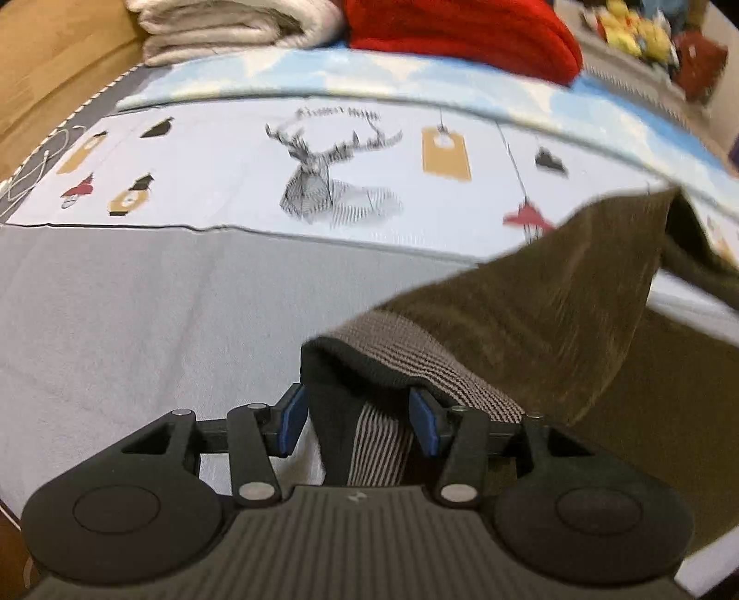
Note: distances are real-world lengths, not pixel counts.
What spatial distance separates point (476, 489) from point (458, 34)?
0.843m

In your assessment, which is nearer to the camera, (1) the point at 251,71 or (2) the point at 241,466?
(2) the point at 241,466

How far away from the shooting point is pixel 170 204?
33.7 centimetres

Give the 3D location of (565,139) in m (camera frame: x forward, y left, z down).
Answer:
(0.471, -0.358, -0.295)

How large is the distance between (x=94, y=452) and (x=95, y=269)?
196 millimetres

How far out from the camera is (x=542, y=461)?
0.066m

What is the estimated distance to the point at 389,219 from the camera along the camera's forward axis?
0.328m

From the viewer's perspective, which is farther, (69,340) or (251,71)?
(251,71)

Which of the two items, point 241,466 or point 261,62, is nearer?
point 241,466

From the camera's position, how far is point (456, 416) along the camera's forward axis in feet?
0.324

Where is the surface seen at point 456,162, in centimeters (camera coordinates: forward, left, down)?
(39.0, -11.9, -18.1)

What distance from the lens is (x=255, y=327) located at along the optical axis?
25.8 cm

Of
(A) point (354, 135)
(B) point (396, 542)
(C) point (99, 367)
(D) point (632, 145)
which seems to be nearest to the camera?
(B) point (396, 542)

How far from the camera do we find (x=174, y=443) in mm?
75

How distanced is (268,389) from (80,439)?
17.4cm

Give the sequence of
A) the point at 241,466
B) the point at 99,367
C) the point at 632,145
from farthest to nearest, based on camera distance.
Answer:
the point at 632,145, the point at 99,367, the point at 241,466

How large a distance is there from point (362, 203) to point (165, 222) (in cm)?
21.3

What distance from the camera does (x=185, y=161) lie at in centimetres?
38.3

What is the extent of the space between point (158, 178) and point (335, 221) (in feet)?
0.830

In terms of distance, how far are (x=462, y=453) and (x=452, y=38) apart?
83.6cm

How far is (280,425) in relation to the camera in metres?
0.098

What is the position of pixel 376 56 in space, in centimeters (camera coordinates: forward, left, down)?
(60.8, -3.6, -55.2)

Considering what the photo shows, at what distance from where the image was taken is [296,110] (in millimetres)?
455
